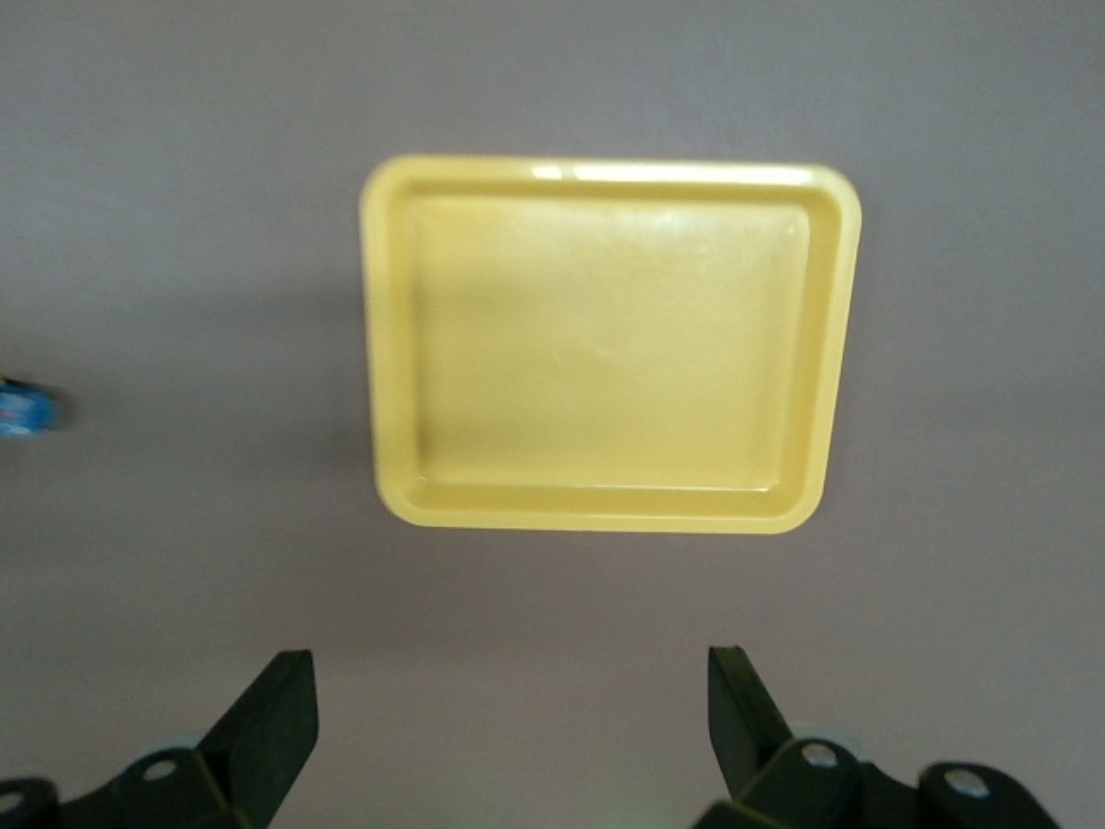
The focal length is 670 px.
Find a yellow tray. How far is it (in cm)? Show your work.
Location: (608, 337)
Edge pixels: (370, 339), (841, 350)
Span in the image = √((841 - 370)² + (350 - 339)²) = 471 px
Physical span ≈ 33.1 cm
Distance from the camera = focal length × physical span / span in the image = 670 × 33.1 / 471 = 47.1 cm
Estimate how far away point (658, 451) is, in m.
0.515
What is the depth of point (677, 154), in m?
0.454
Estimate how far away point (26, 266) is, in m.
0.483
